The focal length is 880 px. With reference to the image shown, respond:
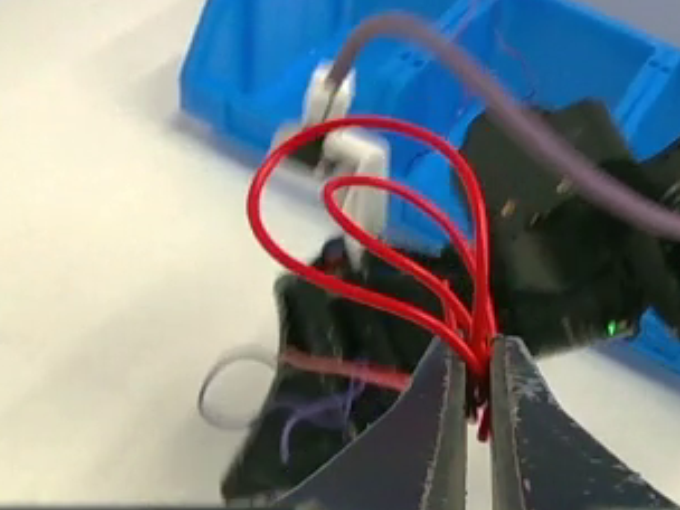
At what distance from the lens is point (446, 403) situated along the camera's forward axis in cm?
10.8

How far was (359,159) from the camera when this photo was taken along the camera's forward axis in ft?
1.27

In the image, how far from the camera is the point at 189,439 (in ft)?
1.74

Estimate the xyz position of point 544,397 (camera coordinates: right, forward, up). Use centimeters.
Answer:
(2.6, 10.9, -1.8)

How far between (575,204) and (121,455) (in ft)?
1.06

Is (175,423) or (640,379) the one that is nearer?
(175,423)

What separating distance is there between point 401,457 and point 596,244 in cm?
25.9

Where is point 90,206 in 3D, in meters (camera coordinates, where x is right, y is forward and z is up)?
(-0.170, 0.648, 0.033)

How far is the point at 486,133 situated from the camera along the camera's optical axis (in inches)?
13.12

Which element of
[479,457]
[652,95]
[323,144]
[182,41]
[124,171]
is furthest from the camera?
[182,41]

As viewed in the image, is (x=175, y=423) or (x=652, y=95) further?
(x=652, y=95)

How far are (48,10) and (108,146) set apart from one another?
0.601 feet

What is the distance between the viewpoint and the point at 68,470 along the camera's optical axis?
1.679 ft

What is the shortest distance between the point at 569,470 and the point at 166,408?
481 mm

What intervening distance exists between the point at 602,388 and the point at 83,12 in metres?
0.55

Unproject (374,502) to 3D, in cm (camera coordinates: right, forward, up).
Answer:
(0.3, 8.0, -2.2)

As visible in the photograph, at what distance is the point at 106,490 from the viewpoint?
506 mm

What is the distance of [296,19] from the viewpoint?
2.484 feet

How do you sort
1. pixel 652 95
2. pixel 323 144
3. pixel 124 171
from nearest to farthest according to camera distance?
pixel 323 144 < pixel 652 95 < pixel 124 171

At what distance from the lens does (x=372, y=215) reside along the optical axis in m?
0.41

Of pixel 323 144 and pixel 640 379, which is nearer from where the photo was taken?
pixel 323 144

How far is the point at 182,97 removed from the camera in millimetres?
687

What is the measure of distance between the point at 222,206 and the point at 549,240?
377 mm
